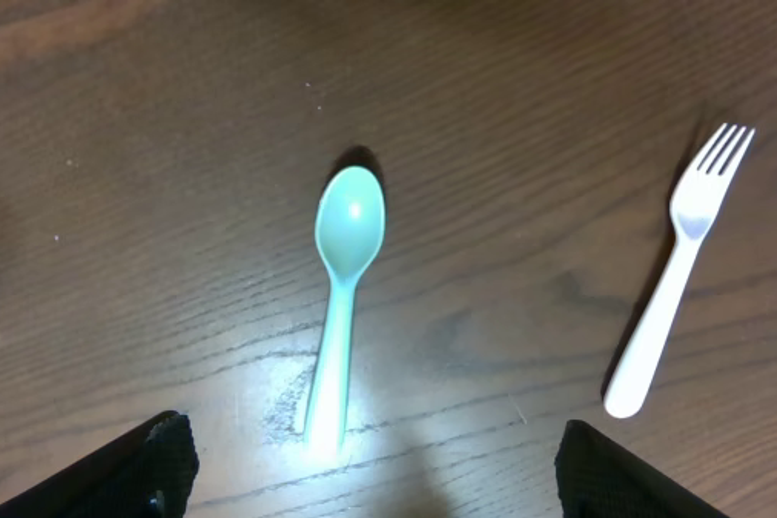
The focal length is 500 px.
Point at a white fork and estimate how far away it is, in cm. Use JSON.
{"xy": [673, 285], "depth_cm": 25.4}
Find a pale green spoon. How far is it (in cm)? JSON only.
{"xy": [340, 308], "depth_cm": 24.9}
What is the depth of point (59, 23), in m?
0.217
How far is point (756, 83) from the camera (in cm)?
23.4
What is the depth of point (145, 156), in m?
0.234
